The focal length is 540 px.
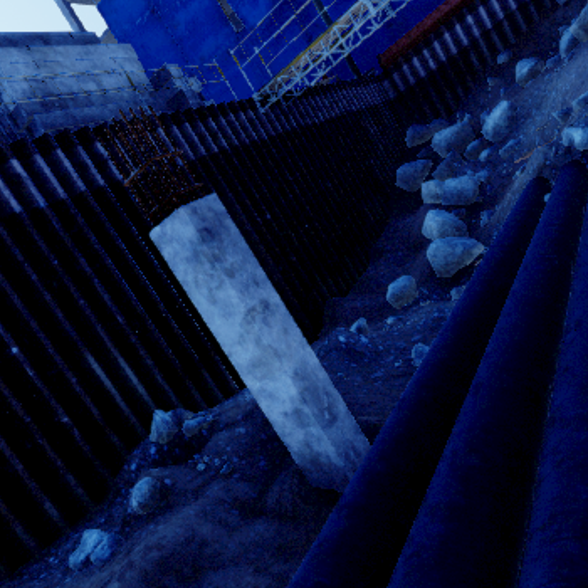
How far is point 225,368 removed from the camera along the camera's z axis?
37.4ft

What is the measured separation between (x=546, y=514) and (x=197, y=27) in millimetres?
37705

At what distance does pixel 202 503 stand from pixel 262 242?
874cm

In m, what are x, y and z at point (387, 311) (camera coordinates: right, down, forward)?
(2.34, 0.54, 13.82)

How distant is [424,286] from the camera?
1412 centimetres

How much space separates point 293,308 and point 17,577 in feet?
29.0

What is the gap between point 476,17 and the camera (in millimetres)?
23157

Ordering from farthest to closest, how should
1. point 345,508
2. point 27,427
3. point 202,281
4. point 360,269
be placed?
point 360,269 > point 27,427 > point 202,281 > point 345,508

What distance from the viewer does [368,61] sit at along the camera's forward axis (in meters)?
31.4

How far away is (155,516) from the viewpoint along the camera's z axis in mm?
6422

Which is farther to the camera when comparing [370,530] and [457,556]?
[370,530]

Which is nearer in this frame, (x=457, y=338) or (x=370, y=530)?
(x=370, y=530)

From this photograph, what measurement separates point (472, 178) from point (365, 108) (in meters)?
7.15

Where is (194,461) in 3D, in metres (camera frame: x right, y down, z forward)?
(-1.40, 2.36, 7.23)

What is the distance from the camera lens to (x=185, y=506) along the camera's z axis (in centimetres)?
631

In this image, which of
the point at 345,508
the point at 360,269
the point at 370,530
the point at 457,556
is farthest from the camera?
the point at 360,269

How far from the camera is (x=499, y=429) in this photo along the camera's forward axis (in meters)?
4.04

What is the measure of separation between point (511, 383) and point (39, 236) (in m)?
7.98

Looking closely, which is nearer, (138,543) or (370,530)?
(370,530)

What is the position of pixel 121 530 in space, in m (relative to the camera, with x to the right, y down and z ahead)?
(-2.26, 3.11, 6.66)

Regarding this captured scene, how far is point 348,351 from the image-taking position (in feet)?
32.3

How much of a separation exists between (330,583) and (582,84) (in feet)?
56.4

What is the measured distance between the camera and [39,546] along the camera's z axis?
716cm
